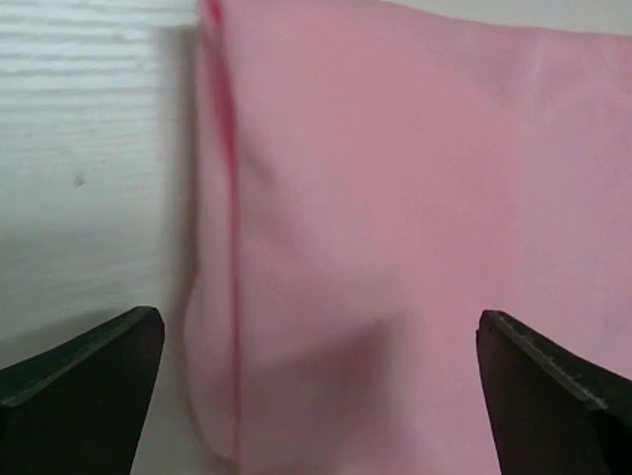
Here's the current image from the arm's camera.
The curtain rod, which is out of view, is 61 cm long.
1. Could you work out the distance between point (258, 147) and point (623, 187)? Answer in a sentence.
It comes to 184 mm.
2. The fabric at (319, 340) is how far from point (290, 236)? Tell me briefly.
Roughly 34 mm.
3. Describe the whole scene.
A piece of pink cloth lies folded on a pale surface, with a darker pink line along the fold near its left edge. Two dark gripper fingers reach in from the lower left and lower right corners. The view is close up and slightly blurry.
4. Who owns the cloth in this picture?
The photo can't show who owns the cloth.
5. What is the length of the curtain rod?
61 cm
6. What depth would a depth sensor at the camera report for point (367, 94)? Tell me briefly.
Estimated at 174 mm.
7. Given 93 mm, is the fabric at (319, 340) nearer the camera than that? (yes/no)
no
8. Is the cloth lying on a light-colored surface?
Yes, it is.
